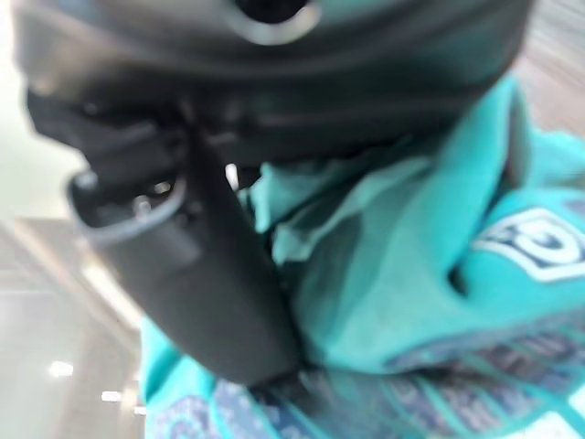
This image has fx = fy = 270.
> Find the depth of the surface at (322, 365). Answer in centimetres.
Estimated at 8.5 cm.
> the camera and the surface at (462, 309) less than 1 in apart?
nope
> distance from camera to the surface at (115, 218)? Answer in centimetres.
Roughly 6.0 cm.
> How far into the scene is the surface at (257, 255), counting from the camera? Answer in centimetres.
About 7.3 cm from the camera.
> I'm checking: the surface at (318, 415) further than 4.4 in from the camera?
nope
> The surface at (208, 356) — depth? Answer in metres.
Around 0.078 m.
